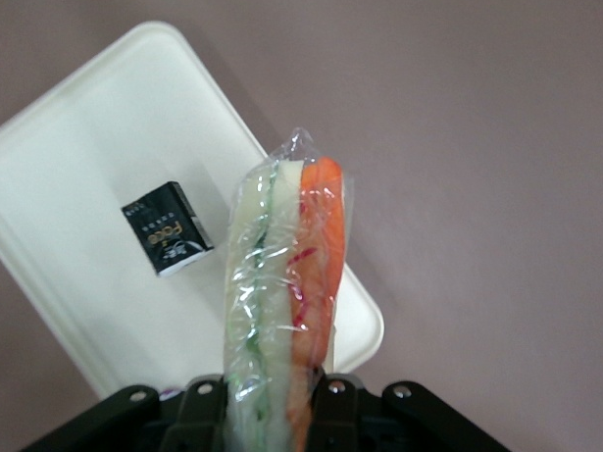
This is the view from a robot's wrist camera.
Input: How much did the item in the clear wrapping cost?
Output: I can't tell its price from the photo.
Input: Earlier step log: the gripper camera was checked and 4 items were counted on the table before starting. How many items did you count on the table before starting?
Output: I counted 4 items on the table before starting.
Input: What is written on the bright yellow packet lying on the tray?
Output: The packet on the tray isn't bright yellow; it is mostly black.
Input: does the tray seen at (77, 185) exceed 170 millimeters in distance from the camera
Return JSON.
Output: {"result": true}
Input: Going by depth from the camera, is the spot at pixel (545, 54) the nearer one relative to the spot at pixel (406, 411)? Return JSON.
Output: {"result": false}
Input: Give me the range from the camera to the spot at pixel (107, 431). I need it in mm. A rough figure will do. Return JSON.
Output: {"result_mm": 92}
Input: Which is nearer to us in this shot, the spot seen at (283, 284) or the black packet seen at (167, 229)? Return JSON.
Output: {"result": "spot seen at (283, 284)"}
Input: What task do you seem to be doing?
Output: Moving a plastic-wrapped food item
